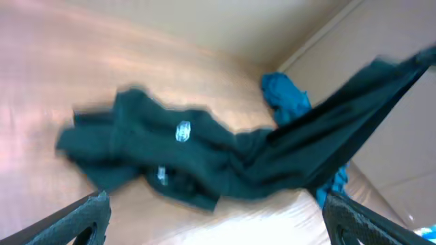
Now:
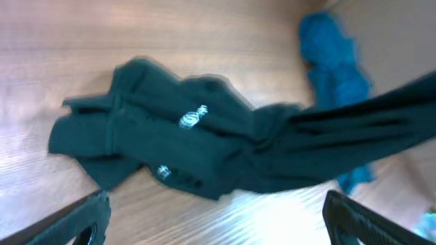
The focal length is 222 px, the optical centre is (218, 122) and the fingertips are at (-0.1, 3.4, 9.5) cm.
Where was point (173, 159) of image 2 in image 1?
[172, 160]
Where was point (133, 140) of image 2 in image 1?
[135, 145]
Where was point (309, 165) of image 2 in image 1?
[292, 166]
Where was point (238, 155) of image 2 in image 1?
[227, 167]
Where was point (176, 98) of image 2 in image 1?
[169, 117]
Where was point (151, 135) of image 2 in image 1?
[151, 142]
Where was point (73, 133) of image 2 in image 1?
[81, 137]
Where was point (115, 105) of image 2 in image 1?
[119, 117]
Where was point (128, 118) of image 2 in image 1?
[130, 129]
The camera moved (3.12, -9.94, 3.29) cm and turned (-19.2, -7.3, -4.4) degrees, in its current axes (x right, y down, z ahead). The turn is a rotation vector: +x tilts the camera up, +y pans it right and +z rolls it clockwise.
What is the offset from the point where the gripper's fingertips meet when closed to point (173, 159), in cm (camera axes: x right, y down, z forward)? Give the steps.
In image 1: (172, 160)
Lens distortion: small
With the camera's turn undone = (172, 160) rotated by (19.2, 7.3, 4.4) degrees = (201, 82)
Parallax in y = 82 - 159 = -77 px
Pixels from centre = 82 - 122 = -40 px
Depth = (focal length * move down - pixels from centre * move ahead) / parallax = (222 * (-9.94) - (-40) * 3.29) / (-77) = (-2206.68 - (-131.6)) / (-77) = -2075.08 / (-77) = 26.9 cm
Right of the camera = (x - centre x) * depth / focal length = (173 - 218) * 26.9 / 222 = -5.5 cm
Down from the camera = (y - centre y) * depth / focal length = (159 - 122) * 26.9 / 222 = 4.5 cm
Offset = (right, down, depth) - fingertips = (-5.5, 4.5, 26.9) - (-0.1, 3.4, 9.5) = (-5.4, 1.1, 17.4) cm
Between the fingers? no
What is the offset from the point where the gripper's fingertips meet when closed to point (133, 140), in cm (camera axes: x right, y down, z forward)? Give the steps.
In image 1: (135, 145)
Lens distortion: small
With the camera's turn undone = (135, 145) rotated by (19.2, 7.3, 4.4) degrees = (166, 65)
Parallax in y = 65 - 140 = -75 px
Pixels from centre = 65 - 122 = -57 px
Depth = (focal length * move down - pixels from centre * move ahead) / parallax = (222 * (-9.94) - (-57) * 3.29) / (-75) = (-2206.68 - (-187.53)) / (-75) = -2019.15 / (-75) = 26.9 cm
Right of the camera = (x - centre x) * depth / focal length = (133 - 218) * 26.9 / 222 = -10.3 cm
Down from the camera = (y - centre y) * depth / focal length = (140 - 122) * 26.9 / 222 = 2.2 cm
Offset = (right, down, depth) - fingertips = (-10.3, 2.2, 26.9) - (-0.1, 3.4, 9.5) = (-10.2, -1.2, 17.4) cm
Between the fingers? no
